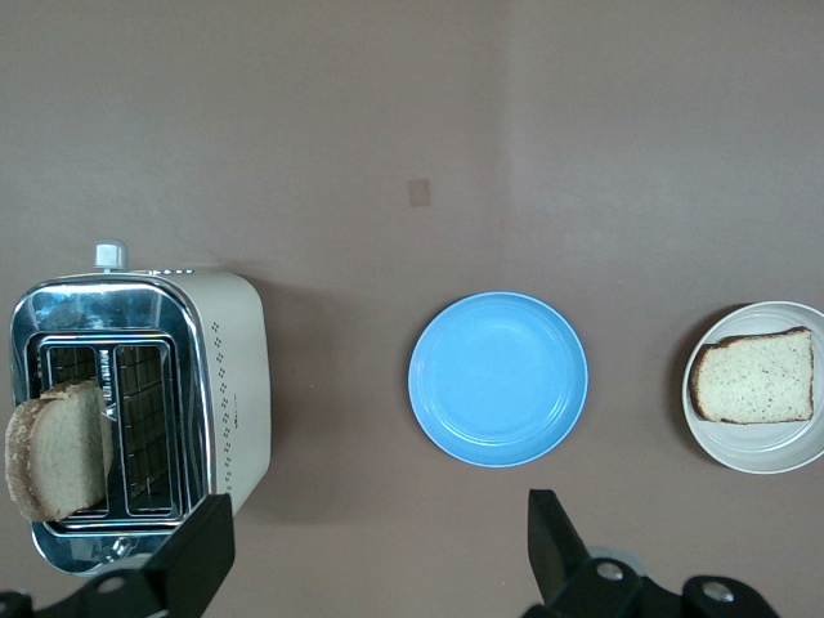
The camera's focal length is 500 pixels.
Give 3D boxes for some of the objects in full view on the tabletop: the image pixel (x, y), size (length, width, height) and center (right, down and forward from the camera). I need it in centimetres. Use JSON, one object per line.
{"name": "blue plate", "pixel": [496, 379], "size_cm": [19.4, 19.2, 1.8], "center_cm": [9.6, 7.9, 56.3]}

